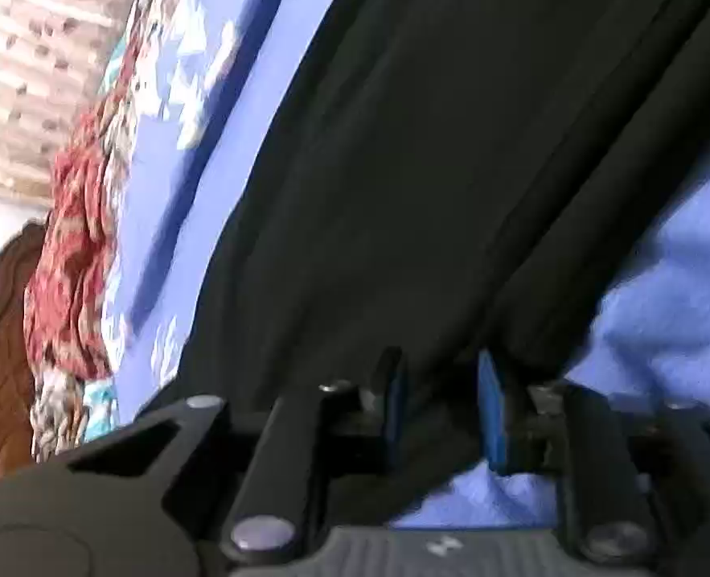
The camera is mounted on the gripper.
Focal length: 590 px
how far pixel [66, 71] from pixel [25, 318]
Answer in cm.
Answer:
65.0 centimetres
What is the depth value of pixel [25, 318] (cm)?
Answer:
133.6 centimetres
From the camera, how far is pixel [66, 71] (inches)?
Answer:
55.5 inches
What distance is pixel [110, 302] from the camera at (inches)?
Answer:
39.5 inches
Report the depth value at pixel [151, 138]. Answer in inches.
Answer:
28.7 inches
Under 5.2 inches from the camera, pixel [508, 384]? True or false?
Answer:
True
